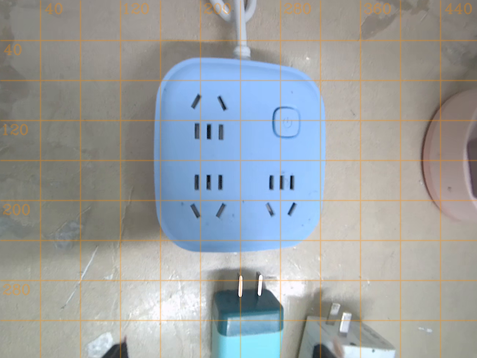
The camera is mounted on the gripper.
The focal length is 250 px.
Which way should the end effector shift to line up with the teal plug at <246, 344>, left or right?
right
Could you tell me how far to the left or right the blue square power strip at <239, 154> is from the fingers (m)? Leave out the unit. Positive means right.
0.008
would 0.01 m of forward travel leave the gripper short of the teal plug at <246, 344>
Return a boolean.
True
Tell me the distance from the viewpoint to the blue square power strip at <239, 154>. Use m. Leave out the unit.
0.125
